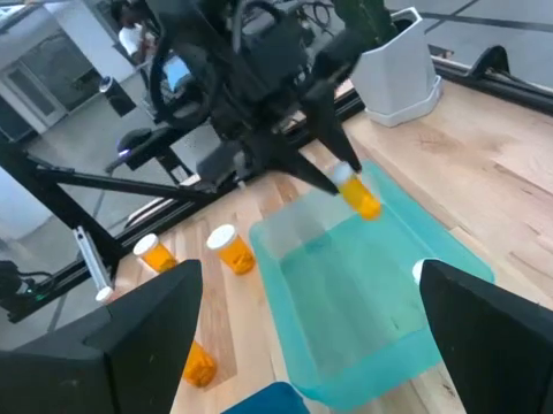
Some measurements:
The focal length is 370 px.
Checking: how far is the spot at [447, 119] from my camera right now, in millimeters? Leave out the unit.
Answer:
585
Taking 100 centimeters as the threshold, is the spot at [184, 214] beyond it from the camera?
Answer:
No.
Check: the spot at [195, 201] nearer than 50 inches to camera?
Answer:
Yes.
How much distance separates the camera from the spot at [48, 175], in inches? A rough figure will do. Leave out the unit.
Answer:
27
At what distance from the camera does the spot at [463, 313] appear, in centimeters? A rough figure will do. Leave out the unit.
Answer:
8
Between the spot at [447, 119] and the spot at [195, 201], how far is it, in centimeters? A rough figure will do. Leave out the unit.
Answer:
49
